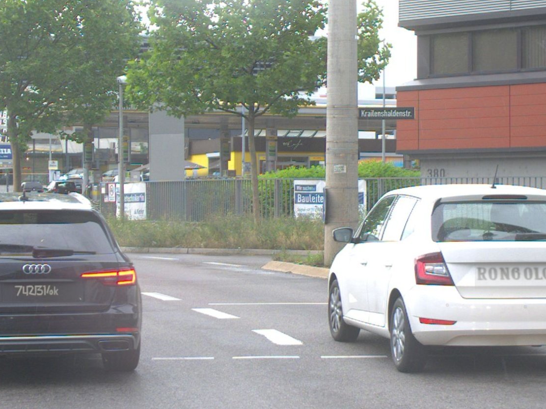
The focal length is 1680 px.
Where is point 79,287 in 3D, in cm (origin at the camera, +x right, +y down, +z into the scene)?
(-136, 58, 1186)

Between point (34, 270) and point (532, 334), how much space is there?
3620 millimetres

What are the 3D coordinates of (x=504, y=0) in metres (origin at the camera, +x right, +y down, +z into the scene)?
(6.84, -5.99, 49.87)

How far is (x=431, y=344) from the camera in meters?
12.4

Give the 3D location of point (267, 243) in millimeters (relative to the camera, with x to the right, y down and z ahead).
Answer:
(-109, 823, 35892)

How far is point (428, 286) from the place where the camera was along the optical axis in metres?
12.5

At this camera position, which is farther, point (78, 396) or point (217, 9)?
point (217, 9)

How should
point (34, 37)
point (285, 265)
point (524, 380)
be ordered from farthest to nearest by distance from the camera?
point (34, 37), point (285, 265), point (524, 380)

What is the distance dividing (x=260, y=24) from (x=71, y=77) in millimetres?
14925

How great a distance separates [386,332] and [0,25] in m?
29.6

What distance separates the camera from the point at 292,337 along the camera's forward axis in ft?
52.5

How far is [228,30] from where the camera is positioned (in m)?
36.8

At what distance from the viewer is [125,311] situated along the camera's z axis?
12.0 m

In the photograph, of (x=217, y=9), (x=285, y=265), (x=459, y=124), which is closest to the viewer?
(x=285, y=265)

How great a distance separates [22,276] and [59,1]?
3164 cm

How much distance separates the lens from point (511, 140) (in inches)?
1949

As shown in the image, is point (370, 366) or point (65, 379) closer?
point (65, 379)

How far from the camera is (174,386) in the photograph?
1222 cm

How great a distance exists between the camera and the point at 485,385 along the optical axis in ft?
40.2

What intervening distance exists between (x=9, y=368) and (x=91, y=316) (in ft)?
2.25

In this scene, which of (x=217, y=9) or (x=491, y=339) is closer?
(x=491, y=339)

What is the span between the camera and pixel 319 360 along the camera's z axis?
46.7 feet

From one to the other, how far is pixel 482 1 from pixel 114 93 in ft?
39.4
